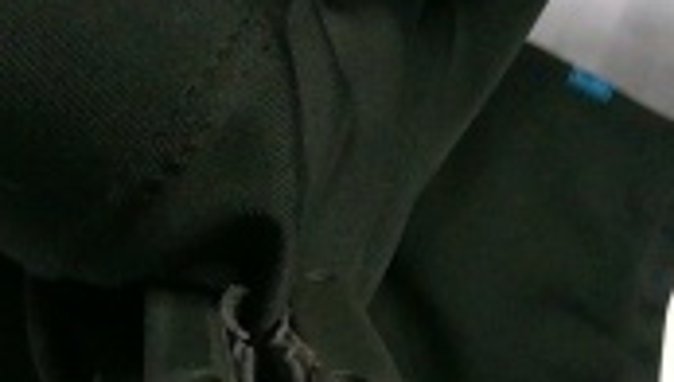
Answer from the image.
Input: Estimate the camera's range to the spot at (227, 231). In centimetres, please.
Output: 9.6 cm.
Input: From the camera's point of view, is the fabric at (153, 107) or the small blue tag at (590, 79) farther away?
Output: The small blue tag.
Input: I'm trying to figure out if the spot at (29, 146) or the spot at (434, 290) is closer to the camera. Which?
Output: The spot at (29, 146).
